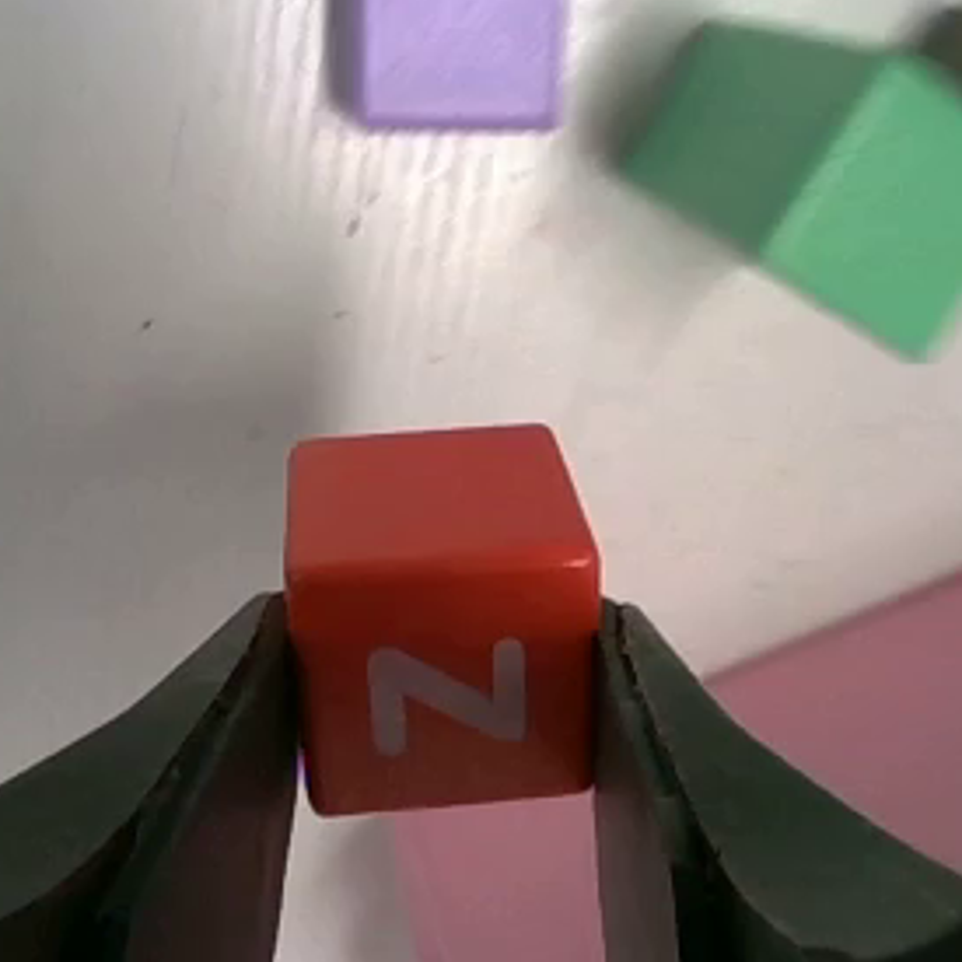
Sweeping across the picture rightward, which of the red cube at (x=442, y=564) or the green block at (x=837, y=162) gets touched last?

the green block

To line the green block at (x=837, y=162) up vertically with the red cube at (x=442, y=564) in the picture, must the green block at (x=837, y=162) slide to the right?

no

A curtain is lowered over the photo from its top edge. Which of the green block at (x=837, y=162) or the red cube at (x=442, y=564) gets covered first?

the green block

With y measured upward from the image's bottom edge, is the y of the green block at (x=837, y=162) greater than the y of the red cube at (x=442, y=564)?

yes

